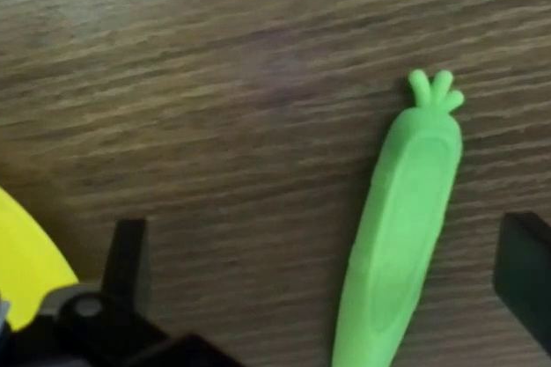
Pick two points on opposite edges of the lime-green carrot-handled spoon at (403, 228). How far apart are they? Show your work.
Actual size ≈ 2.2 cm
Edges: (361, 216), (438, 238)
Size in the image = sqrt((438 - 361)^2 + (238 - 216)^2) = 80 px
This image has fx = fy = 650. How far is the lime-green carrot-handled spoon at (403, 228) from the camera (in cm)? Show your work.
Distance = focal length * actual size / size in the image = 650 * 2.2 / 80 = 17.9 cm
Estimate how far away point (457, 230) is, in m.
0.191
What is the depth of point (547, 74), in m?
0.180
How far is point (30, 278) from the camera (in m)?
0.201
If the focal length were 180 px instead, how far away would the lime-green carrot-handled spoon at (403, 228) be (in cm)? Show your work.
Distance = focal length * actual size / size in the image = 180 * 2.2 / 80 = 5.0 cm
